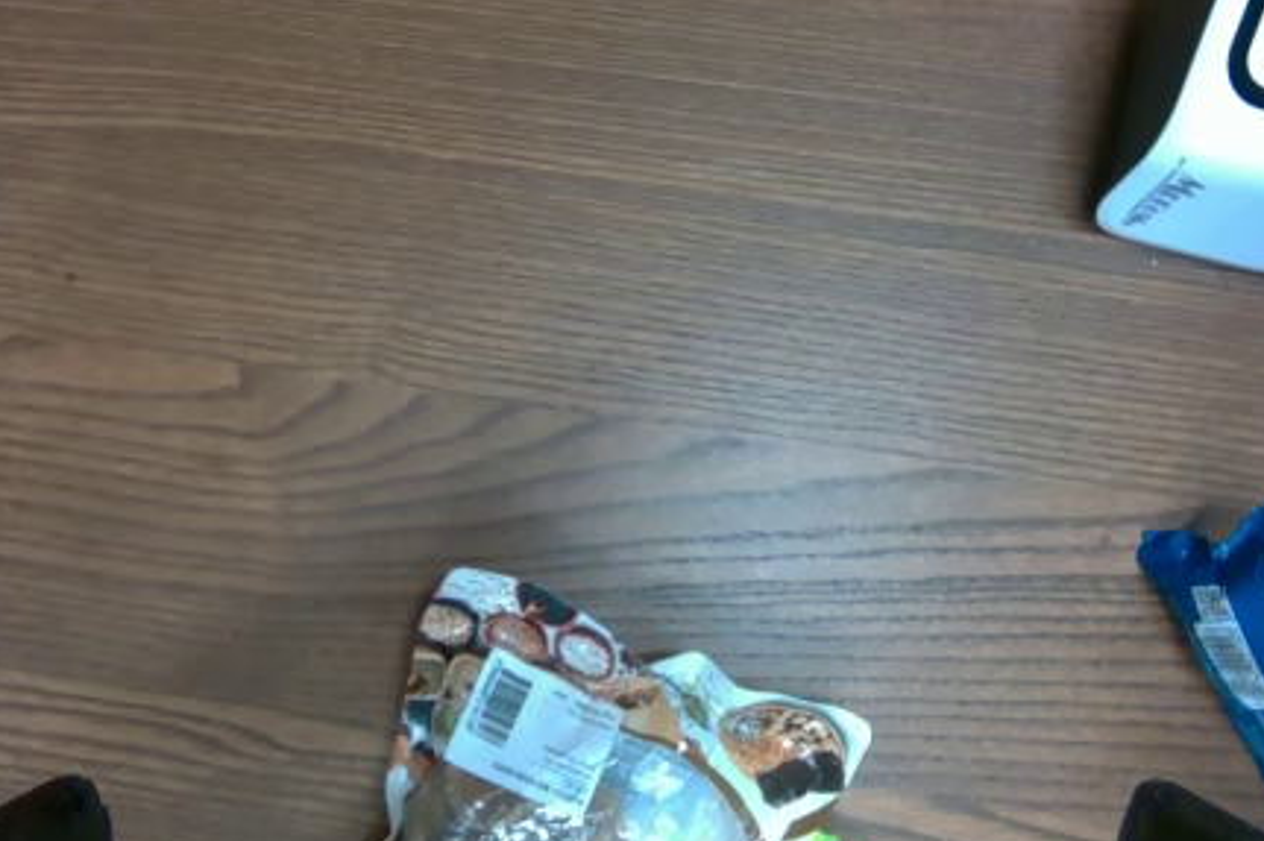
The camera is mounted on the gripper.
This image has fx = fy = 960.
**Question:** Does a 4 in opening suffice to grasp the white barcode sticker located at (532, 739) across its width? (yes/no)
**Answer:** yes

**Question:** From the blue packet located at (1256, 602), how far is the white barcode sticker located at (532, 739)?
**Answer:** 9.5 in

